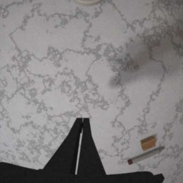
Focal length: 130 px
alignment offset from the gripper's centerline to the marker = right: 16.8 cm; down: 17.2 cm
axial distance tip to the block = 10.9 cm
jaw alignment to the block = right: 16.5 cm; down: 12.2 cm
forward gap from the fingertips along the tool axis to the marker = 11.3 cm
